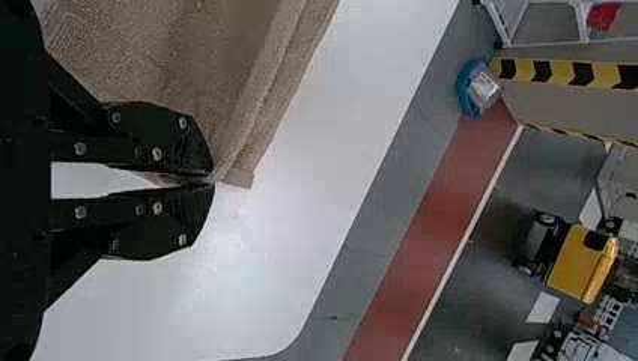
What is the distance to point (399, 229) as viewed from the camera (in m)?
2.01

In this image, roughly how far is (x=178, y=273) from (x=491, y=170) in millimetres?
2717

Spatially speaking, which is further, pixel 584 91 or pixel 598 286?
pixel 598 286

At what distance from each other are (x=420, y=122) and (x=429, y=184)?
45.8cm

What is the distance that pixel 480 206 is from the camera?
8.792ft

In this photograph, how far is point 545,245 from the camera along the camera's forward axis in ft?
12.42

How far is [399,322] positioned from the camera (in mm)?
2430

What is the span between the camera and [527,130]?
2.86 meters

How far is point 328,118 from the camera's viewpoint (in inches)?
13.46

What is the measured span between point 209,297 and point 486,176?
2.64 m

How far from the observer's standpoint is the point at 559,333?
7309mm

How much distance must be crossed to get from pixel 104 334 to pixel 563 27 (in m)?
2.34

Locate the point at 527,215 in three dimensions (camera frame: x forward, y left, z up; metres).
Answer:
(3.632, -2.279, -0.412)

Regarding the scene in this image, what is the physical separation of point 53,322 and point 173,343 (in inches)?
4.08

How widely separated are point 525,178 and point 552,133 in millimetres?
568

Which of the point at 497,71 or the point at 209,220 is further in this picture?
the point at 497,71

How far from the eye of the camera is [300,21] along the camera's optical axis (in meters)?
0.27

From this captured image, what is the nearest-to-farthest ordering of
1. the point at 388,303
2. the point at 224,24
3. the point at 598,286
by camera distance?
1. the point at 224,24
2. the point at 388,303
3. the point at 598,286

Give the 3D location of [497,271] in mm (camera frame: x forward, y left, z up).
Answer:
(3572, -1908, -1018)

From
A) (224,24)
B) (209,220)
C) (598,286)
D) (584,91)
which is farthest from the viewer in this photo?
(598,286)

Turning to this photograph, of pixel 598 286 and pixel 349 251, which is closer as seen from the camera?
pixel 349 251

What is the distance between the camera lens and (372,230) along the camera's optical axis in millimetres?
1830

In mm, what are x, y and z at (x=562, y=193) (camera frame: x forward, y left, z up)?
(4236, -3115, -186)
